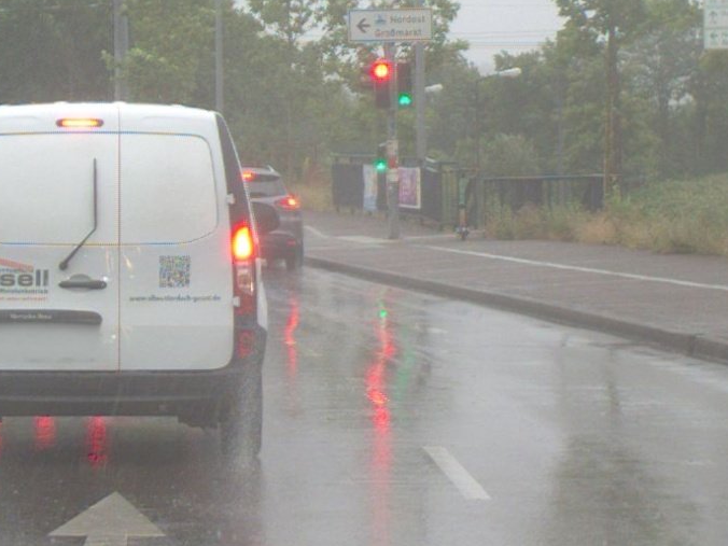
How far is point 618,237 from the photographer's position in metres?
54.7

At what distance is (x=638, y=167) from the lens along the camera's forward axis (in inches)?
2377

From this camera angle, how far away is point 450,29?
218 ft

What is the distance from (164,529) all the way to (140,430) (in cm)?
48

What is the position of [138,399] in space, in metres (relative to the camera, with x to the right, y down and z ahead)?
(-1.08, 0.60, 17.64)

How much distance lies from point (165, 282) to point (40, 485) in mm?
1144

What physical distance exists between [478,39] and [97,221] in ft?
161

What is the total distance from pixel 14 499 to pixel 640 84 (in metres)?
43.0

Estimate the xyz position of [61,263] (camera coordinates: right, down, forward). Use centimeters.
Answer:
(-145, -5, 1761)

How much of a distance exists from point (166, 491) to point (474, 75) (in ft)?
162

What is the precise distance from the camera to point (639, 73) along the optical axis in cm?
6031

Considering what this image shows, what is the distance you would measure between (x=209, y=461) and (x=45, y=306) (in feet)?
3.53

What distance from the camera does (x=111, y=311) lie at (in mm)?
17579

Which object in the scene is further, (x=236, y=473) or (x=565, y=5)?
(x=565, y=5)

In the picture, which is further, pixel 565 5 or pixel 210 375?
pixel 565 5

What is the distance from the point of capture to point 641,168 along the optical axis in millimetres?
60354

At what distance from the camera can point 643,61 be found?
60.4m

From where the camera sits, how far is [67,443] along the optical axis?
17621mm

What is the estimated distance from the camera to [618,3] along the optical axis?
2383 inches

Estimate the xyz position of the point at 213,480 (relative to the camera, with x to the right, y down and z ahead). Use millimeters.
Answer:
(-715, 984, 17639)
